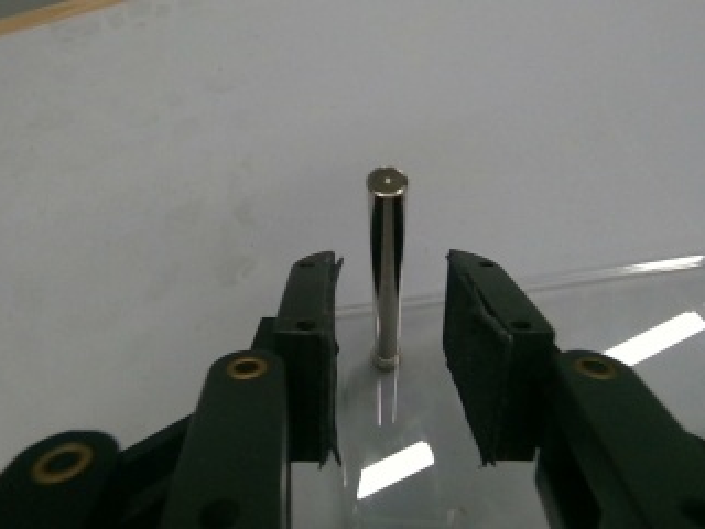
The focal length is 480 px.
Work out which of the surface at (492, 197) and the surface at (426, 27) is closer to the camera. -> the surface at (492, 197)
Determine the distance from the surface at (426, 27) to the surface at (657, 210). -> 12.5 cm
Which has the lower depth value, the surface at (168, 51) or the surface at (82, 307)? -> the surface at (82, 307)
